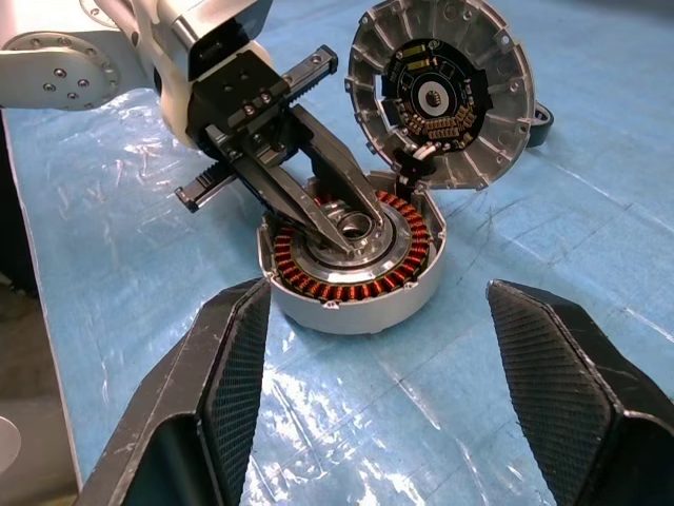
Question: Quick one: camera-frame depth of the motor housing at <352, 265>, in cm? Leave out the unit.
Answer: 19.5

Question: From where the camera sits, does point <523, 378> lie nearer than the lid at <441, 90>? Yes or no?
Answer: yes

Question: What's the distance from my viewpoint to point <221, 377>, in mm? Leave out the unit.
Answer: 68

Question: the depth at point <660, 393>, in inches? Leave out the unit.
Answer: 2.4

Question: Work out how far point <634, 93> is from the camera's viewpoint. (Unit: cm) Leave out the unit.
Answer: 32.5

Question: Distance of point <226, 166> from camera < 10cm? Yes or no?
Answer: no

